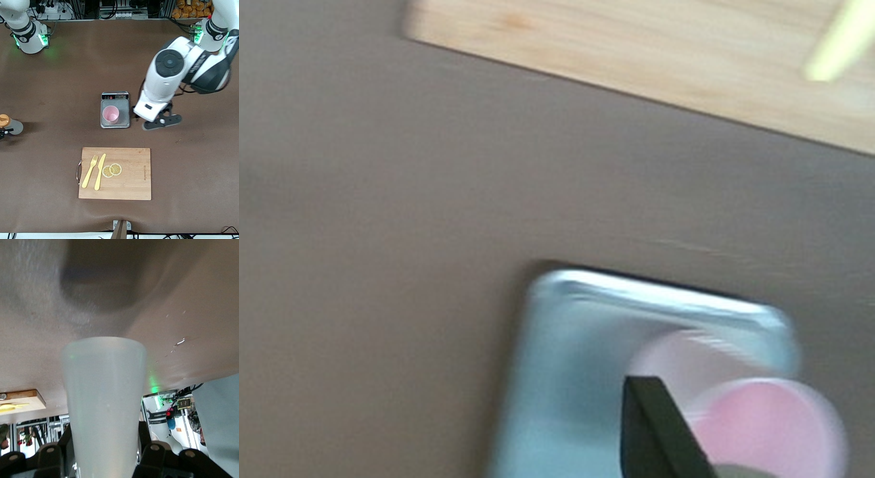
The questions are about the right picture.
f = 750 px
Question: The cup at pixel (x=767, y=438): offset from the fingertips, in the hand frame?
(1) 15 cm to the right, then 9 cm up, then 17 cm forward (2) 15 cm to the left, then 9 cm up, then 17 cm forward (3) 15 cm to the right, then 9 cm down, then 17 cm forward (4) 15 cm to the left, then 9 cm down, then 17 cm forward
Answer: (3)

